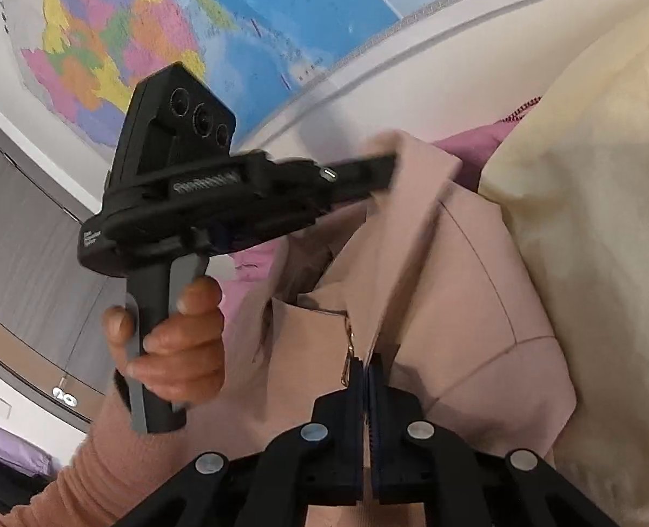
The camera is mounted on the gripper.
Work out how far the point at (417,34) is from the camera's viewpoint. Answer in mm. 173
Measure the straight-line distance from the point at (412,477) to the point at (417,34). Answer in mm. 232
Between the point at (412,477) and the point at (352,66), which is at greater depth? point at (352,66)
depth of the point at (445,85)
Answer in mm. 198
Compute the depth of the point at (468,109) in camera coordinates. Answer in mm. 205
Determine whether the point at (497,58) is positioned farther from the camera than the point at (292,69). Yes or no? No
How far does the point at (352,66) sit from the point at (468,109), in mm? 94
